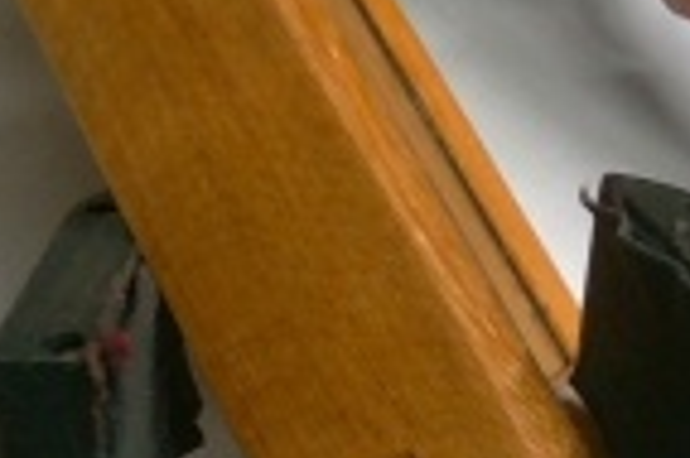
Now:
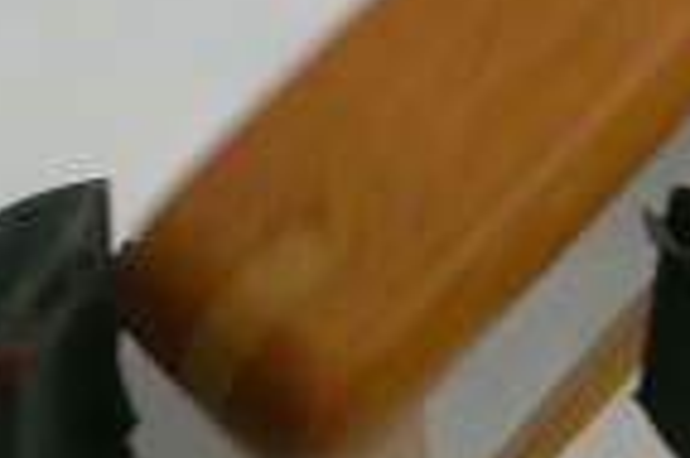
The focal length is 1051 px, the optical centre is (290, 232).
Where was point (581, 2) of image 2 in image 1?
moved
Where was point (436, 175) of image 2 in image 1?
moved
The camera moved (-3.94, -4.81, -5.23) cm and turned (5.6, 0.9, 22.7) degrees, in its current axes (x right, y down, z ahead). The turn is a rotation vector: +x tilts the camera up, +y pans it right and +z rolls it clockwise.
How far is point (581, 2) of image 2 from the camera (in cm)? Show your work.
Same point in image 1: it moved, so can't triangulate
Depth ≈ 8.8 cm
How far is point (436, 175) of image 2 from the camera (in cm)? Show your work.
Same point in image 1: it moved, so can't triangulate
Depth ≈ 8.5 cm
